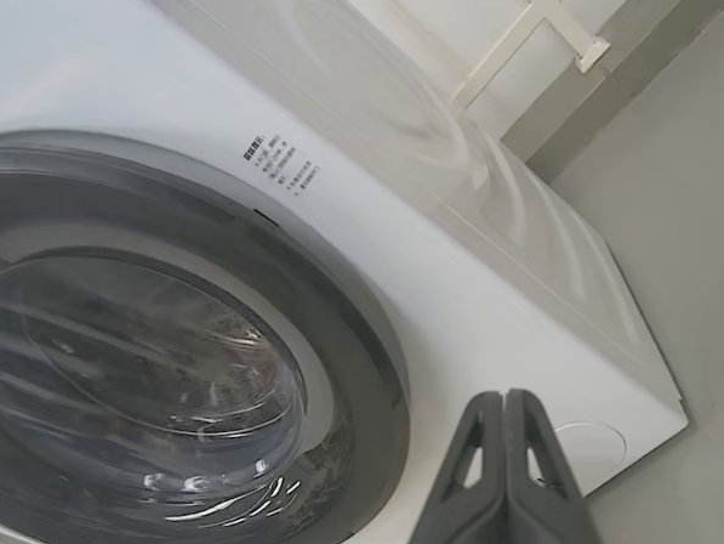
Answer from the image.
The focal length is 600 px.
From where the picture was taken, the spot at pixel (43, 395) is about 23.3 in away.
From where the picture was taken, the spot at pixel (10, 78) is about 16.0 in away.
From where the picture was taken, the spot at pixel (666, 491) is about 20.2 in away.
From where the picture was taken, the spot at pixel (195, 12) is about 15.9 in away.
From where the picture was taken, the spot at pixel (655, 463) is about 21.3 in away.
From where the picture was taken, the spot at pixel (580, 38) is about 40.1 in away.
